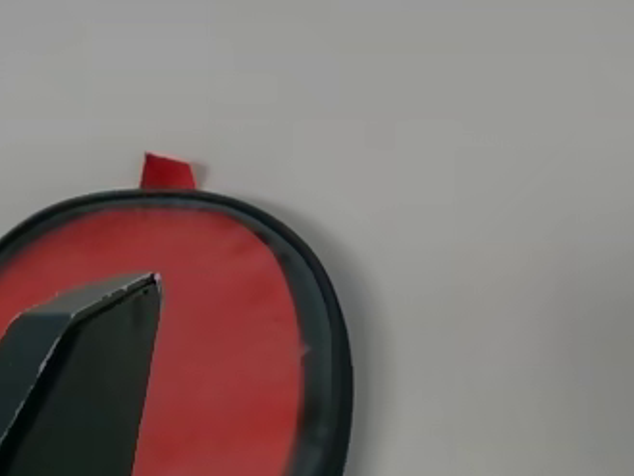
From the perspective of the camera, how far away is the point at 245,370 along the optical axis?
0.752ft

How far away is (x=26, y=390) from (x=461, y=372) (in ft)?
0.586

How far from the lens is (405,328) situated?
9.58 inches

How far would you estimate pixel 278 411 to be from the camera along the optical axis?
0.723 ft

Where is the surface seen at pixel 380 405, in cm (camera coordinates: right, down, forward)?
(1.9, 5.0, 23.1)

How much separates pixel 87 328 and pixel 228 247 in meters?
0.178

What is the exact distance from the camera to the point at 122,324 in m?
0.089

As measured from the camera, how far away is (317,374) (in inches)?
8.84

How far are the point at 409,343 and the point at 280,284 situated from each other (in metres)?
0.045

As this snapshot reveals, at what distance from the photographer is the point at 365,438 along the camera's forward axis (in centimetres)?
22.6

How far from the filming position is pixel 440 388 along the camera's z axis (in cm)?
23.0

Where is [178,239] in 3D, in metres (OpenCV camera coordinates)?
(-0.047, 0.001, 0.261)

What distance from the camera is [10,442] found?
6.3 cm

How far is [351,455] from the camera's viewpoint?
22.4cm

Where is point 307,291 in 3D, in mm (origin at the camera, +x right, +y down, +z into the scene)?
(-3, 17, 240)
